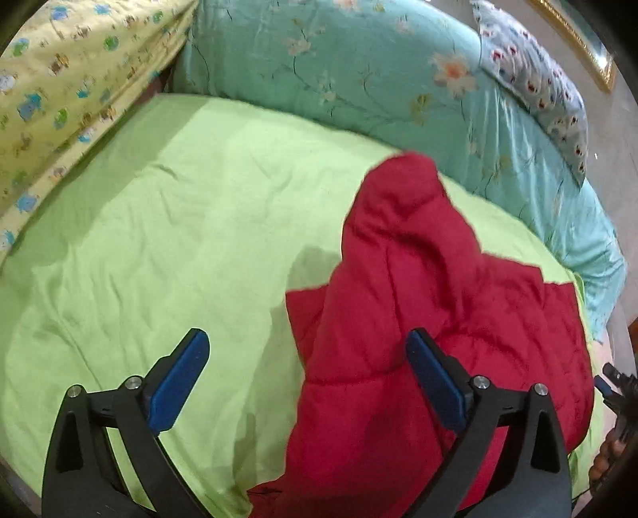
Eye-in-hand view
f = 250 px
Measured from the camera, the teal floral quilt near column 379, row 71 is 0.34 m away.
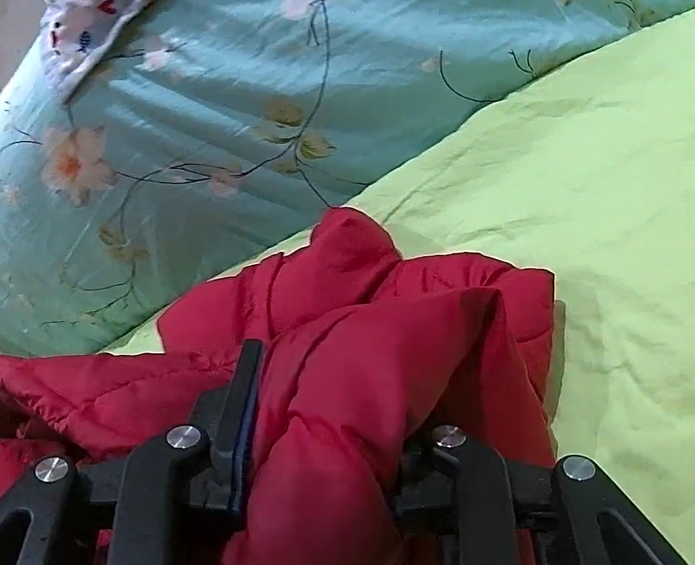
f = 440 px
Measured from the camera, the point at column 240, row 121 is 0.40 m away.
